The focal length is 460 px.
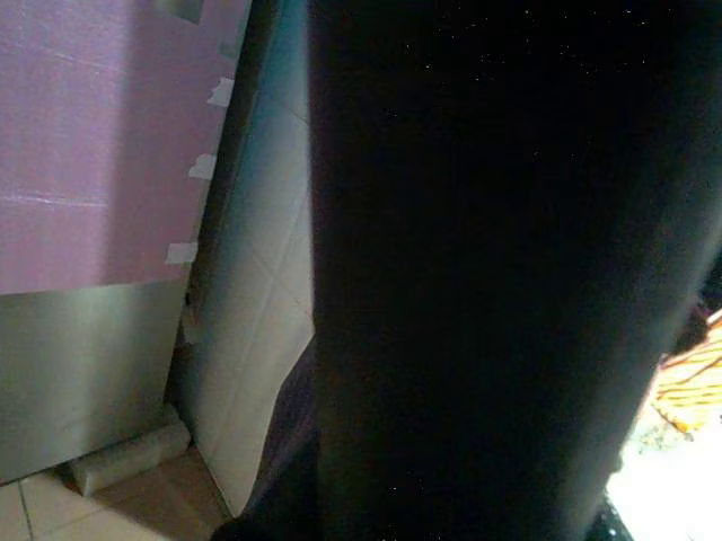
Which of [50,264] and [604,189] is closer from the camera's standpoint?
[604,189]

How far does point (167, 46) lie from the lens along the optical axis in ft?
1.605

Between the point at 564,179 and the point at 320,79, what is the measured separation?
0.124ft

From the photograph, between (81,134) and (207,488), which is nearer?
(81,134)

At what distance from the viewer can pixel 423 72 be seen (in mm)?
65

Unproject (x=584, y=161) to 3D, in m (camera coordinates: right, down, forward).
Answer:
(0.031, -0.014, 0.063)

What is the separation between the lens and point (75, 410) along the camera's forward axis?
2.300ft

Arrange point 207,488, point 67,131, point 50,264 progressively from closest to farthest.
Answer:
1. point 67,131
2. point 50,264
3. point 207,488

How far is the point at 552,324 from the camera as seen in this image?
0.067 metres

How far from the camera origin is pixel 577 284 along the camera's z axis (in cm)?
6.5

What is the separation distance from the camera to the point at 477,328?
6.8 cm

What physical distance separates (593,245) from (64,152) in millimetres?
554

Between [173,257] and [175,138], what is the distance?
177mm

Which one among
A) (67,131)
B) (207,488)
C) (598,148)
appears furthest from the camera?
(207,488)

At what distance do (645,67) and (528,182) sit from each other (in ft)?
0.070

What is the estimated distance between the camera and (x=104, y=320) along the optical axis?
2.084 feet

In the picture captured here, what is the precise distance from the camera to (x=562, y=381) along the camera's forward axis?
6.8 centimetres

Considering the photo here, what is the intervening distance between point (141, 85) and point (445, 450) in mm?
539

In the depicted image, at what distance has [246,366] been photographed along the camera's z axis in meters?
0.769

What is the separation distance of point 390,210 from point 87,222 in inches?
22.58

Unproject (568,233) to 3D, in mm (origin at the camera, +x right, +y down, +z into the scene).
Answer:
(29, -4, 64)

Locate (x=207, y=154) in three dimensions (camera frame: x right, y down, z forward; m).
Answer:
(-0.198, -0.140, 0.590)
